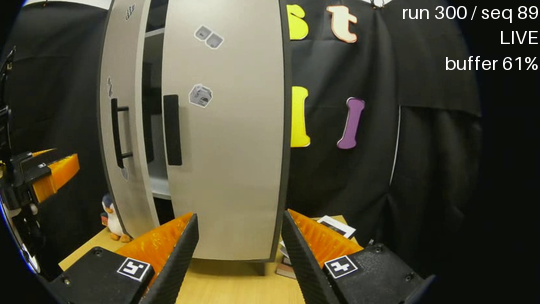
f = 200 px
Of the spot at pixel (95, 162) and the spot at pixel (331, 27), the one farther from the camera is the spot at pixel (331, 27).
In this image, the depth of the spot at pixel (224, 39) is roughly 12.9 in.
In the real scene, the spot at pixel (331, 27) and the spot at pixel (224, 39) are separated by 33.5 in, point to point.
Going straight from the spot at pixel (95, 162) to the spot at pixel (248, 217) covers 32.5 in.
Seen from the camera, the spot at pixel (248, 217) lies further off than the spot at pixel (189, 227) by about 12.7 in.
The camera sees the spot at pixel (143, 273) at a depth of 2.2 in.
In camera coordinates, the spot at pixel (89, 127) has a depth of 24.0 in.
